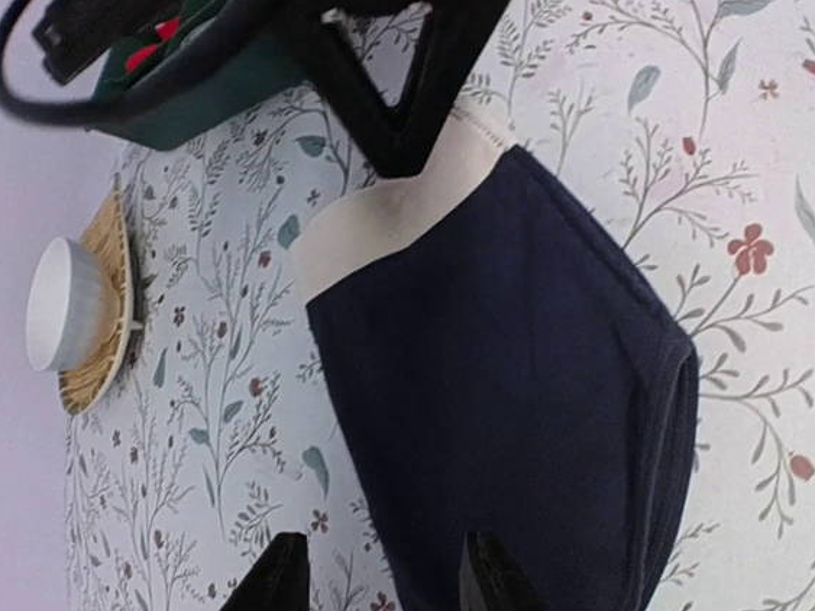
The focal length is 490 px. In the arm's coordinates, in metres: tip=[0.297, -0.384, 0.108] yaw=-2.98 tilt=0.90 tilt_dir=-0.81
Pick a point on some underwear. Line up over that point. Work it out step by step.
Underwear: at (511, 372)
Where the gripper would land: (534, 498)
Offset right in the picture: about -0.006 m
Offset up in the picture: about 0.048 m
Picture right, in the arm's axes = (cos(yaw), sin(yaw)) = (cos(-2.98), sin(-2.98)) = (-0.987, -0.161)
Picture up, in the arm's axes = (-sin(yaw), cos(yaw)) = (0.161, -0.987)
Move = offset right * picture right + offset up * picture up = -0.006 * (-0.987, -0.161) + 0.048 * (0.161, -0.987) = (0.014, -0.046) m
New position = tip + move = (0.297, -0.384) + (0.014, -0.046) = (0.311, -0.430) m
Distance to move = sqrt(0.014^2 + (-0.046)^2) = 0.048 m
Lined up before moving (within 0.02 m)? 0.048 >= 0.02, so no
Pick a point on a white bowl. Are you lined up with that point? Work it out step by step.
White bowl: at (74, 304)
Where the gripper would land: (534, 498)
Offset right in the picture: about -0.324 m
Offset up in the picture: about 0.113 m
Picture right, in the arm's axes = (cos(yaw), sin(yaw)) = (cos(-2.98), sin(-2.98)) = (-0.987, -0.161)
Picture up, in the arm's axes = (-sin(yaw), cos(yaw)) = (0.161, -0.987)
Move = offset right * picture right + offset up * picture up = -0.324 * (-0.987, -0.161) + 0.113 * (0.161, -0.987) = (0.338, -0.059) m
New position = tip + move = (0.297, -0.384) + (0.338, -0.059) = (0.635, -0.443) m
Distance to move = sqrt(0.338^2 + (-0.059)^2) = 0.343 m
Lined up (within 0.02 m)? 0.343 >= 0.02, so no
